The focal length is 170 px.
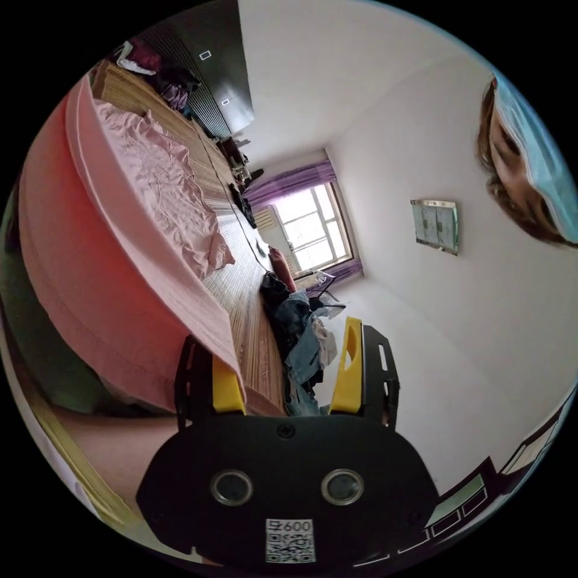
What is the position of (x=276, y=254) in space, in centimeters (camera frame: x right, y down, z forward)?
(-20.6, -67.1, 268.1)

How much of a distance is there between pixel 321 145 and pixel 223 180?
5.42 metres

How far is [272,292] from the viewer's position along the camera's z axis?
4.558ft

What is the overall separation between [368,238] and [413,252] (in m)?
2.22

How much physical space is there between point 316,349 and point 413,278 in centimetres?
461.2

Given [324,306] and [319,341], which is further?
[324,306]

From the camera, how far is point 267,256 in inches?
95.45

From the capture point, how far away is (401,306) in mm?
5100

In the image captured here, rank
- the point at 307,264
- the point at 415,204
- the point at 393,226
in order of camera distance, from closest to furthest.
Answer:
the point at 415,204, the point at 393,226, the point at 307,264

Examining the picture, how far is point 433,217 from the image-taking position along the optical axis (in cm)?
256.8

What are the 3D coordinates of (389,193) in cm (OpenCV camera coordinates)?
(266.5, -271.8, 357.5)

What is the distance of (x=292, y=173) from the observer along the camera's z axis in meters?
5.33

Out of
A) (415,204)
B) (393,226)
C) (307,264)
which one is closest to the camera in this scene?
(415,204)

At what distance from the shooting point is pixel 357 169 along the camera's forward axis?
4.21 metres

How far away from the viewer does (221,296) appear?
744 mm

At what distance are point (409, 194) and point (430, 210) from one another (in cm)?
70.6

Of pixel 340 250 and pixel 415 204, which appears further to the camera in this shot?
pixel 340 250

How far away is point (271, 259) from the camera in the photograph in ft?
8.22

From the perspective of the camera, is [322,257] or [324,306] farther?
[322,257]

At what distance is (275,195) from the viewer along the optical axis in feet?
18.41

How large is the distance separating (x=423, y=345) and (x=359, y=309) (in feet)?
8.69

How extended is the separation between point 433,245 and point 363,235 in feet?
10.98

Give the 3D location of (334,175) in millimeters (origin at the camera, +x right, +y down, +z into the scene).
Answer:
(1776, -4694, 5530)
